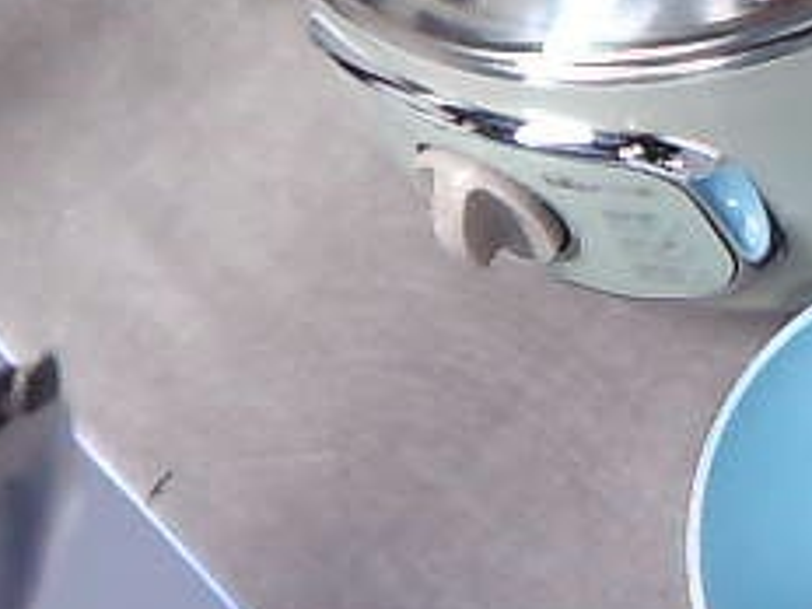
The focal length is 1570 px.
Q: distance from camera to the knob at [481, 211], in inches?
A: Roughly 14.0 in.
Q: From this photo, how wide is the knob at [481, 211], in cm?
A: Close to 3.2 cm.
